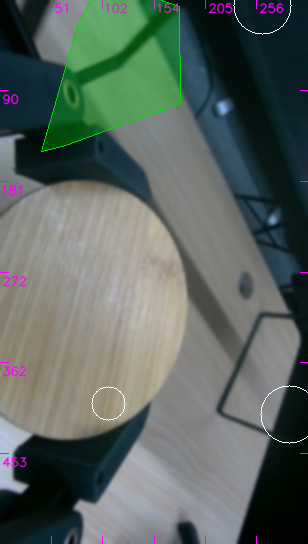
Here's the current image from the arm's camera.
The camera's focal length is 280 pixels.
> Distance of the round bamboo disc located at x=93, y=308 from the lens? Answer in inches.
3.0 in.
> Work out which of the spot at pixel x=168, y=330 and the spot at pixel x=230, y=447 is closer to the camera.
The spot at pixel x=168, y=330.
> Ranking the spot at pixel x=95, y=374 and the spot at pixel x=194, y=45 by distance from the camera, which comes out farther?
The spot at pixel x=194, y=45.
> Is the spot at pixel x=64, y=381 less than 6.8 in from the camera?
Yes.
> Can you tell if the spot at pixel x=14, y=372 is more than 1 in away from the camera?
Yes.
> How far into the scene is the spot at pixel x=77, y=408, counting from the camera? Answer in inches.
2.8 in.
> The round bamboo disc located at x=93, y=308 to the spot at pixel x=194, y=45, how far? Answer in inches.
73.3 in.
